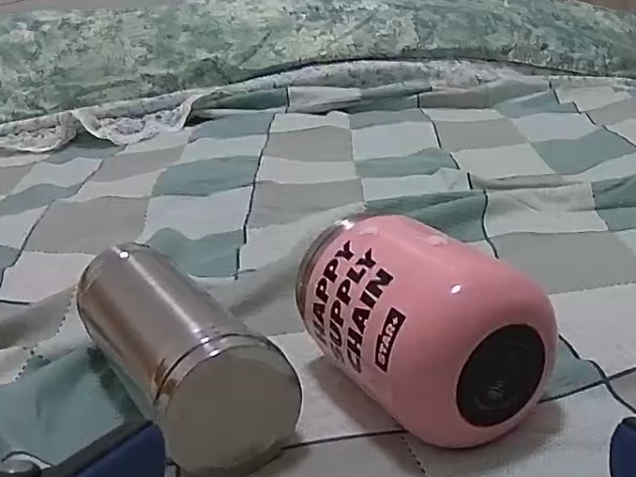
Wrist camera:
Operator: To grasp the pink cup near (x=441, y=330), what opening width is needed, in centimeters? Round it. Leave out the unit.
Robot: 8
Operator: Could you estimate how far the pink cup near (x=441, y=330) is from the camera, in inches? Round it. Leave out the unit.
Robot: 10
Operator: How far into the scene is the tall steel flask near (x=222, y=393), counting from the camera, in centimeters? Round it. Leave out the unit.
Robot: 27
